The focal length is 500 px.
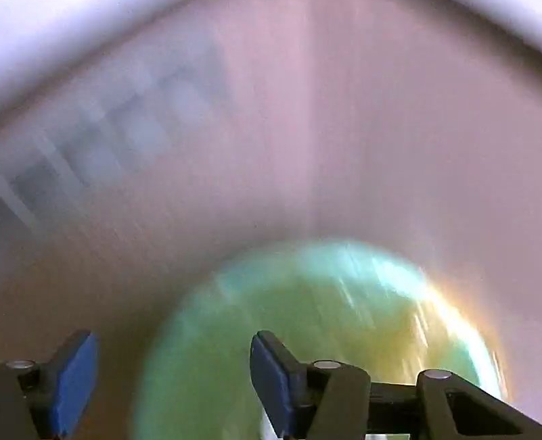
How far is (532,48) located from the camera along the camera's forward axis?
18.9 centimetres

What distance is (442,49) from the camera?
0.749 feet

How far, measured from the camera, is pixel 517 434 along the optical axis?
0.074 metres

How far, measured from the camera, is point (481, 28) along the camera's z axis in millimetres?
205

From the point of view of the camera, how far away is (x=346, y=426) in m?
0.074

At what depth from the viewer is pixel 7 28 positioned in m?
0.189

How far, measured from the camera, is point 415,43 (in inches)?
9.32

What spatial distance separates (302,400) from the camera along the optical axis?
9.0 cm
